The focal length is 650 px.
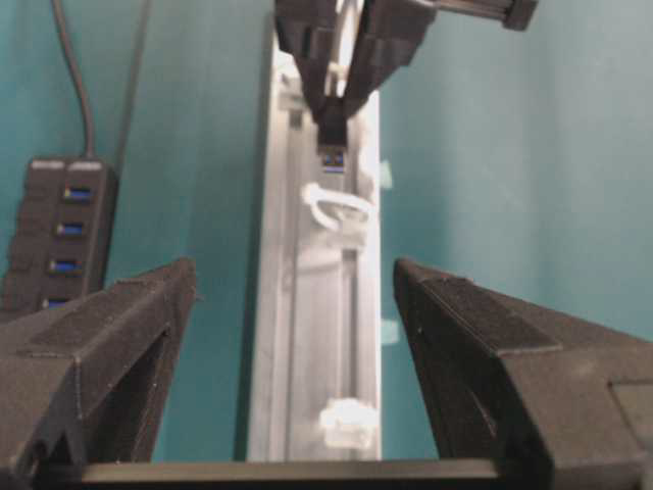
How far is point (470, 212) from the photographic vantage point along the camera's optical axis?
1.195ft

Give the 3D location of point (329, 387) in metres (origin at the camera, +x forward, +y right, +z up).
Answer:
(0.308, 0.007, -0.069)

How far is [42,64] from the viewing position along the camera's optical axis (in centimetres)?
40.6

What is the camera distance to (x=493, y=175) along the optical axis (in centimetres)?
37.3

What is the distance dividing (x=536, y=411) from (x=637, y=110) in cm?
37.0

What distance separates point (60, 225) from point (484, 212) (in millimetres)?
232

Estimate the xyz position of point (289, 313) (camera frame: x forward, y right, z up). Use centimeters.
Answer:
(32.3, -1.3, -3.6)

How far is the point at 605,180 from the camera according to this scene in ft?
1.220

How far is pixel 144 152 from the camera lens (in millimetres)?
381

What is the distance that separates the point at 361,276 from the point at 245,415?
0.297 feet

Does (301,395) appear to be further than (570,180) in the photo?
No

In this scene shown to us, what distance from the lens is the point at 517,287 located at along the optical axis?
347 mm

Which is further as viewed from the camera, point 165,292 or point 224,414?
point 224,414

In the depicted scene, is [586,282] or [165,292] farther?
[586,282]

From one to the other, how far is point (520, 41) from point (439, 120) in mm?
81

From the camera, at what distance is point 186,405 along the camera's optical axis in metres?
0.324

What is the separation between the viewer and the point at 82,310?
10.8 centimetres
